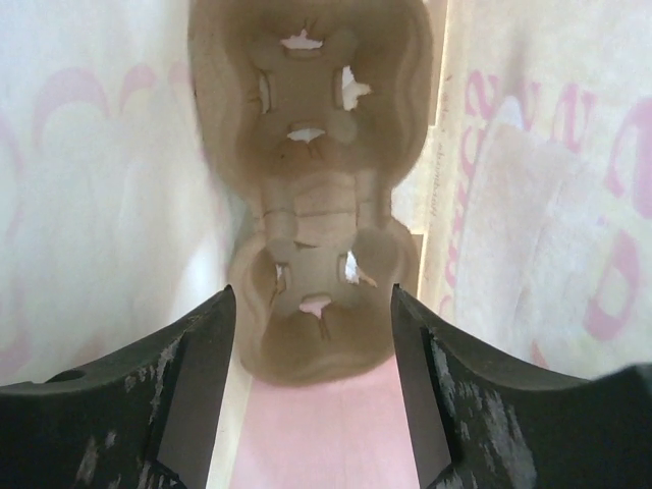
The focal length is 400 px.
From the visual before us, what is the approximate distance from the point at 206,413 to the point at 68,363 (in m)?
0.038

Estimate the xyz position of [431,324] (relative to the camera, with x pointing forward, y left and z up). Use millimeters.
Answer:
(106, -27, -21)

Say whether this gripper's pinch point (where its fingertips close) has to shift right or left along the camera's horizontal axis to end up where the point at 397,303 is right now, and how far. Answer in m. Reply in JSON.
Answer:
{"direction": "right", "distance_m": 0.029}

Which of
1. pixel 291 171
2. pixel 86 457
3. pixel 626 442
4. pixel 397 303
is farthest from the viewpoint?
pixel 291 171

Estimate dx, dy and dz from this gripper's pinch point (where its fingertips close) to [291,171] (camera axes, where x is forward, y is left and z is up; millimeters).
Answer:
(32, 11, 54)

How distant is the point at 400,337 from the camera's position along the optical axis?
131 millimetres

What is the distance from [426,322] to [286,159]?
0.344ft

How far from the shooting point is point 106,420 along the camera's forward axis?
62 mm

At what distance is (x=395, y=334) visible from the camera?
0.140 metres

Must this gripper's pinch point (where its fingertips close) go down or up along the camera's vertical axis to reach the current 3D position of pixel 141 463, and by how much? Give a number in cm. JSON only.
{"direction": "down", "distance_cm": 2.1}

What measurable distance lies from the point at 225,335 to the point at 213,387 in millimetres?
19

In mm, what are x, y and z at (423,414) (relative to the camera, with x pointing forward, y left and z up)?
(101, -24, -43)

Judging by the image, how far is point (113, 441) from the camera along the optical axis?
64 millimetres

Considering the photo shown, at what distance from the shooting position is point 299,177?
0.596 feet

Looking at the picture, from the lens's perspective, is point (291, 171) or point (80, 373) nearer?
point (80, 373)

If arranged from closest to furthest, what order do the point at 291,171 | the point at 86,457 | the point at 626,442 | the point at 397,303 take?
the point at 626,442 < the point at 86,457 < the point at 397,303 < the point at 291,171

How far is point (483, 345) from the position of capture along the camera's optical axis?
9.2 centimetres

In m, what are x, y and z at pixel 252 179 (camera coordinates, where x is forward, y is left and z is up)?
(0.177, 0.034, 0.030)

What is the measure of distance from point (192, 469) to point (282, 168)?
0.402 ft

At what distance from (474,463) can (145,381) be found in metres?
0.062

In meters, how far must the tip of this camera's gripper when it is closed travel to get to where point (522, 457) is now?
0.100

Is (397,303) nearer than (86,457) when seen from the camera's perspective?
No

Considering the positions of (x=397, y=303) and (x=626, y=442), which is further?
(x=397, y=303)

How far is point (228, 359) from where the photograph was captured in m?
0.136

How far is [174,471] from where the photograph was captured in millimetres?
89

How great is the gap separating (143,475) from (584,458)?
2.91 inches

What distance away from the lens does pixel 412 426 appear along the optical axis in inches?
4.53
